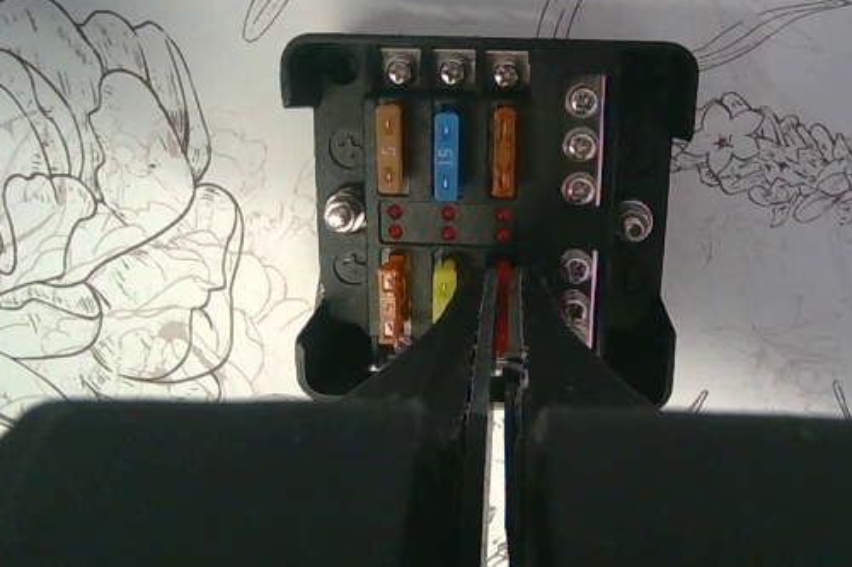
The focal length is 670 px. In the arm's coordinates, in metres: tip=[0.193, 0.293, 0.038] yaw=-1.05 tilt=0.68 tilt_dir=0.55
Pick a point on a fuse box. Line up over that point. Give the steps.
Fuse box: pixel (506, 154)
Where the gripper would land: (492, 245)
Gap right in the picture: about 0.005 m
Gap up in the picture: about 0.029 m
Picture right, in the arm's axes = (cos(yaw), sin(yaw)) = (cos(-1.05), sin(-1.05)) = (0.498, -0.867)
Picture up, in the arm's axes = (-sin(yaw), cos(yaw)) = (0.867, 0.498)
Move = gap right * picture right + gap up * picture up = 0.005 * (0.498, -0.867) + 0.029 * (0.867, 0.498) = (0.028, 0.010) m
New position = tip + move = (0.193, 0.293) + (0.028, 0.010) = (0.221, 0.303) m
Length of the move = sqrt(0.028^2 + 0.010^2) = 0.030 m
Lined up before moving (within 0.02 m)? 0.030 >= 0.02, so no
